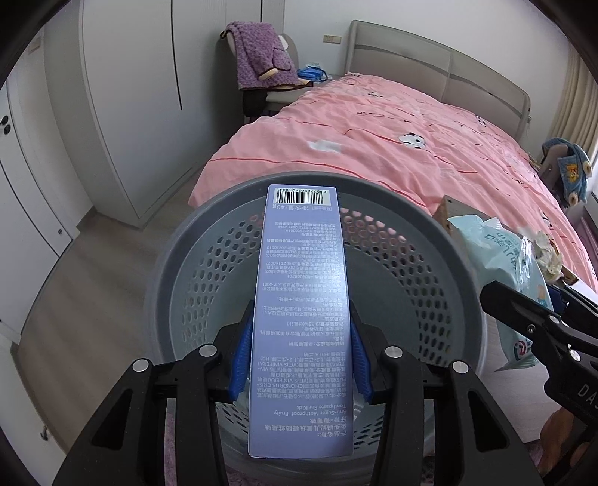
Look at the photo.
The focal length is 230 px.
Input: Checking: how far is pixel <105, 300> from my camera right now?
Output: Relative to the camera, pixel <105, 300> sits at a depth of 75.6 centimeters.
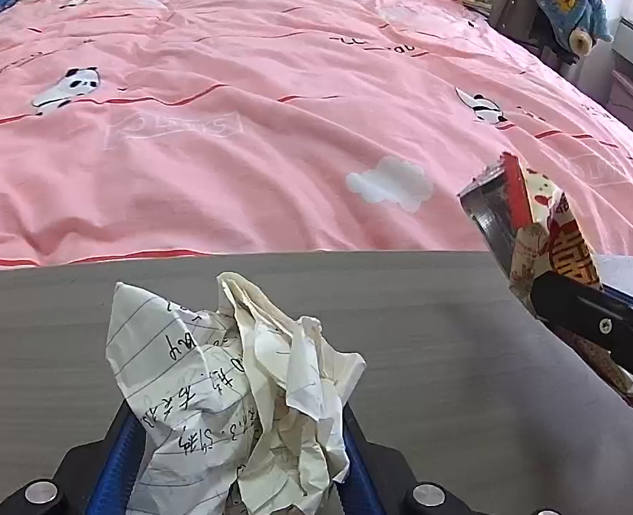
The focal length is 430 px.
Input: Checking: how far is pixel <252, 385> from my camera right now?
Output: Relative to the camera, pixel <252, 385> sits at a depth of 9.4 centimeters.
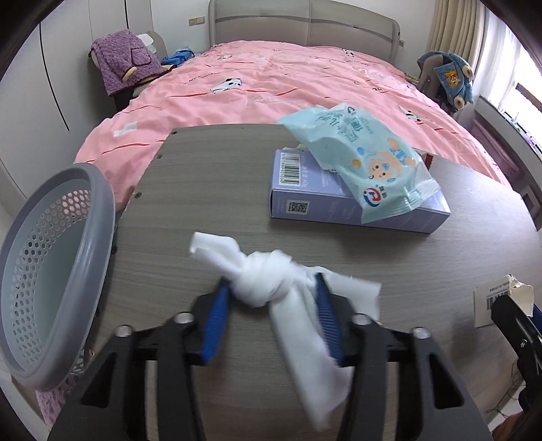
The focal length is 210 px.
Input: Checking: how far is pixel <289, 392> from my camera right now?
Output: Relative to the camera, pixel <289, 392> sits at a depth of 9.1 centimeters.
